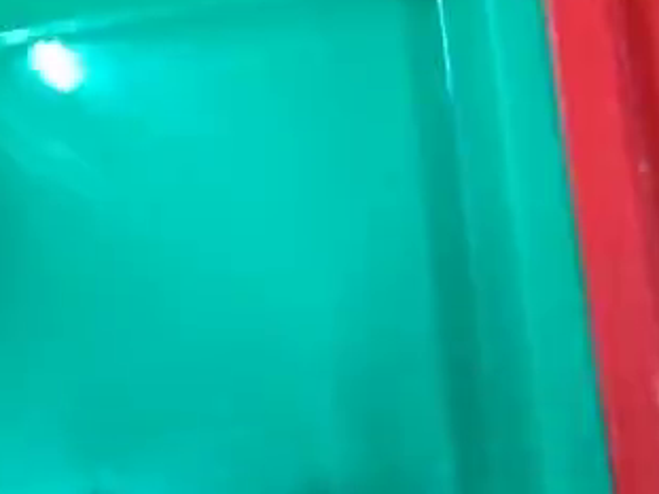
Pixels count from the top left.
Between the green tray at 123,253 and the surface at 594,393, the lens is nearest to the surface at 594,393.
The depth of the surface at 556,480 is 183 millimeters.
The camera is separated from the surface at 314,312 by 228 millimeters.
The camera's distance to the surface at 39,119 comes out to 257 millimeters.
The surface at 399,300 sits 224 millimeters from the camera.
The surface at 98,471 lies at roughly 229 millimeters from the camera.
